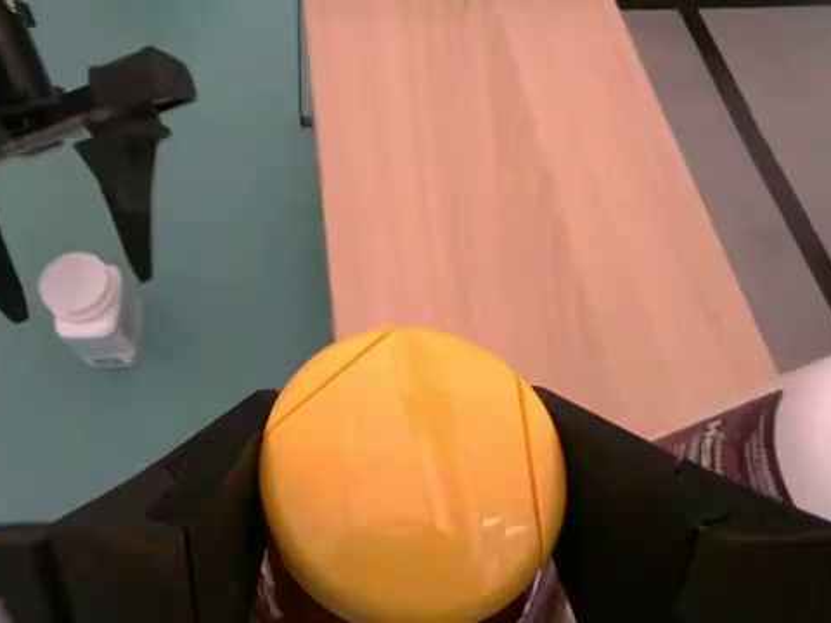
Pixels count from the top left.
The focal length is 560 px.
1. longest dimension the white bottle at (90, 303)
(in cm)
8.2 cm
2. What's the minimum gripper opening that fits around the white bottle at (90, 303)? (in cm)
4.5 cm
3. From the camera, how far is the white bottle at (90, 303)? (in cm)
31.8 cm
